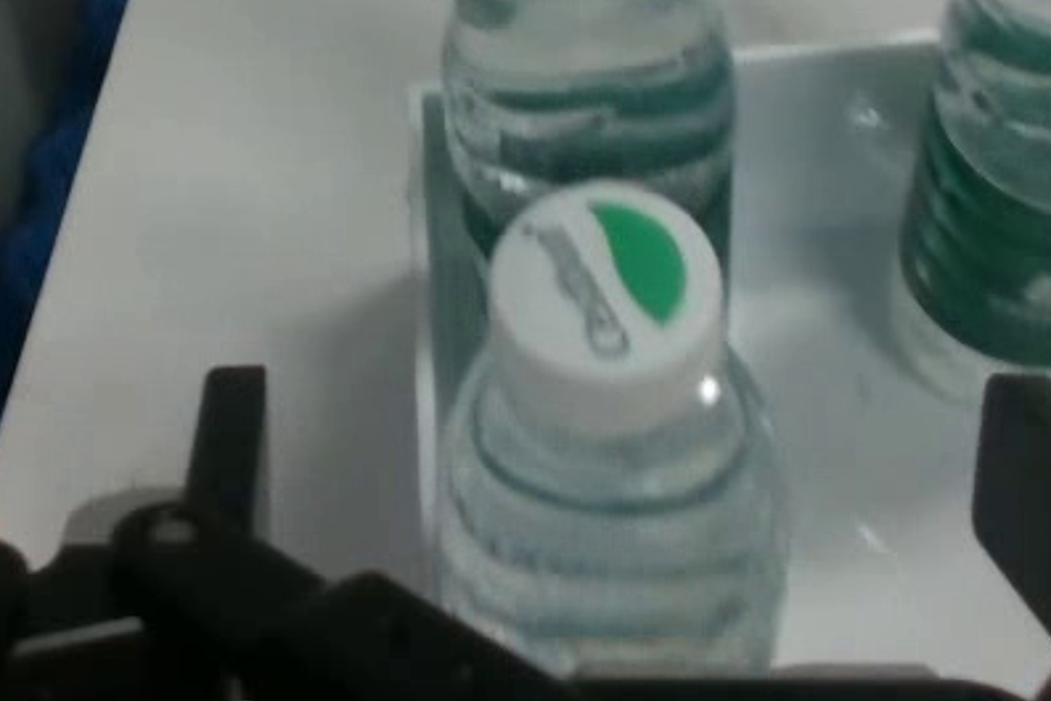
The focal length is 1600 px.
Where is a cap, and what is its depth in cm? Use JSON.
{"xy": [602, 273], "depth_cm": 23.0}
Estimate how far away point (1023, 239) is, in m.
0.33
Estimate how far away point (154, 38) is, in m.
0.52
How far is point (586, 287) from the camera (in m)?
0.23
